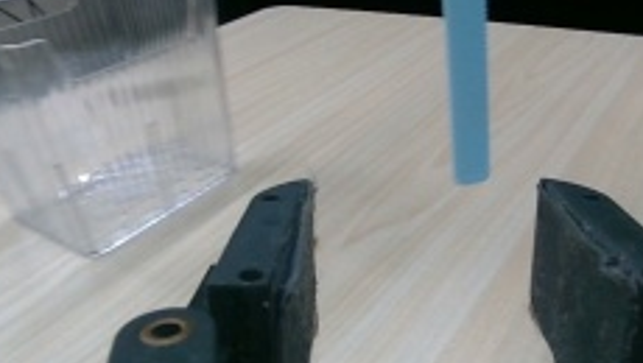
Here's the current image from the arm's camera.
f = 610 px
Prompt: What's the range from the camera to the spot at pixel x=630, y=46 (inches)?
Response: 18.2in.

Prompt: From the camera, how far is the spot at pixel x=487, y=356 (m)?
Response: 0.215m.

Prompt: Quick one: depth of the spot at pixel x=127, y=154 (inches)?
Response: 11.5in.

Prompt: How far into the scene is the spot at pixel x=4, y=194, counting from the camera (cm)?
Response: 32.2cm.

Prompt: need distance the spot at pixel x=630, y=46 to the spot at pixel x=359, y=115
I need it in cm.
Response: 23.7cm.

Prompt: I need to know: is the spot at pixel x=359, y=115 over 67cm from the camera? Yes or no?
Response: No.

